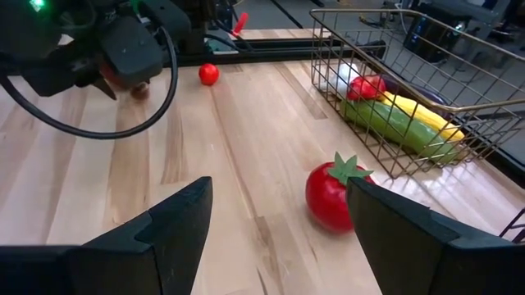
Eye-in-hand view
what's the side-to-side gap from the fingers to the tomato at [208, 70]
Left 0.097 m.

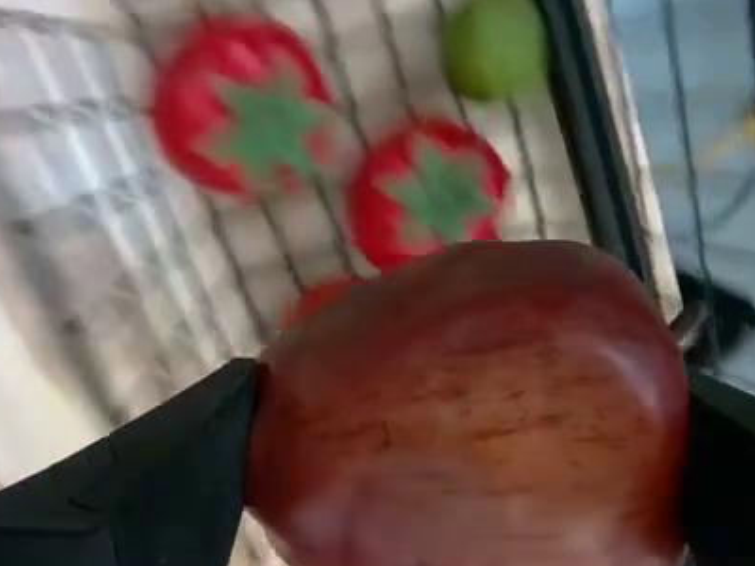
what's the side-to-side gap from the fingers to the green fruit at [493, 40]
Right 0.025 m.

